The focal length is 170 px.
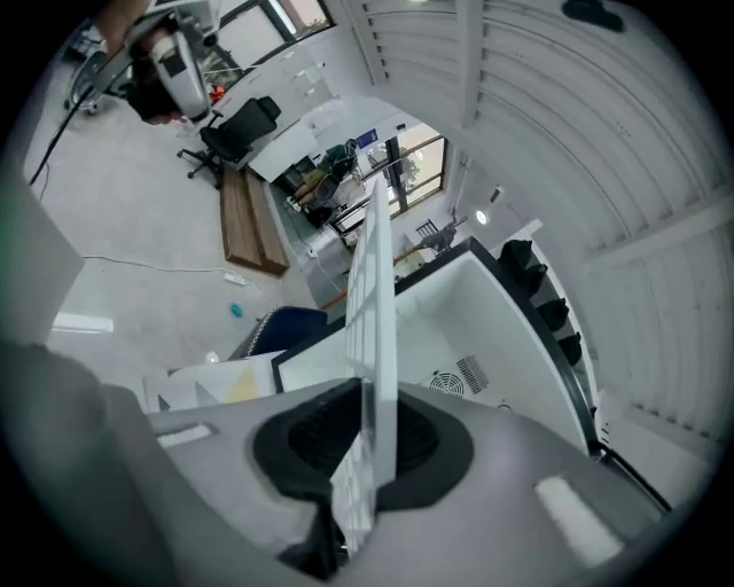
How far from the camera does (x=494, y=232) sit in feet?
16.909

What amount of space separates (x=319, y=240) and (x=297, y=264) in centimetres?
155.5

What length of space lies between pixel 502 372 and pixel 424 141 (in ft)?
18.866

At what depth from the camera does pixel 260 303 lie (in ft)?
4.883

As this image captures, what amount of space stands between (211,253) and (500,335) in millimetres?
1906

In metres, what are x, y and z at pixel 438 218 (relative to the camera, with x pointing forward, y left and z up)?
(6.709, -3.029, 3.143)

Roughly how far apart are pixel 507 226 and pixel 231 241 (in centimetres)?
673.7

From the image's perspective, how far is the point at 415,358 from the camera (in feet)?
1.376

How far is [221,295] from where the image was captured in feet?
3.703

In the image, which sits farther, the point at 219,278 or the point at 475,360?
the point at 219,278

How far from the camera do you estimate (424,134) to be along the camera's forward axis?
358.2 cm

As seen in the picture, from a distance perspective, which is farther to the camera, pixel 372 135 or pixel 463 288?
pixel 372 135

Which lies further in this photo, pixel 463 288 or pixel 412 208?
pixel 412 208

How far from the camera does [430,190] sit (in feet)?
20.003

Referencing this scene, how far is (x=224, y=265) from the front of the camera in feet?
4.201

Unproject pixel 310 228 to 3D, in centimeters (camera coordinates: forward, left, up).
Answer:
(317.0, 111.1, 124.3)

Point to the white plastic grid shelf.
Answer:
(379, 298)

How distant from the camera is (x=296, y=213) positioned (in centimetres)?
292.4
